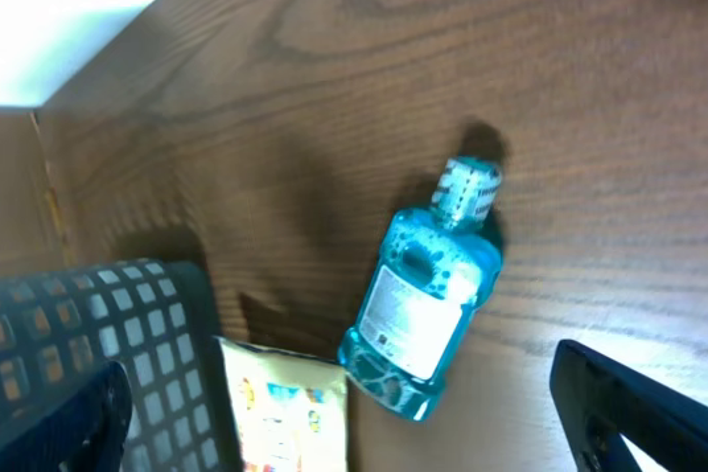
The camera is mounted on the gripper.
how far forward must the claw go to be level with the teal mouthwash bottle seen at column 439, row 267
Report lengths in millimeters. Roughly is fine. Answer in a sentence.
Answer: The forward offset of the teal mouthwash bottle seen at column 439, row 267 from the gripper's fingertips along the approach axis is 146 mm.
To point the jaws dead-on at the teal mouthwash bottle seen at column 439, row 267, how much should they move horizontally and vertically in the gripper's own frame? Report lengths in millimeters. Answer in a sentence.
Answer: To center the teal mouthwash bottle seen at column 439, row 267 on the tool axis, the gripper moves 64 mm to the right and 50 mm down.
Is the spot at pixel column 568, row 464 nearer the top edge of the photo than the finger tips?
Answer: No.
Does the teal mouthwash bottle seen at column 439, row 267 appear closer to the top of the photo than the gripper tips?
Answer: Yes.
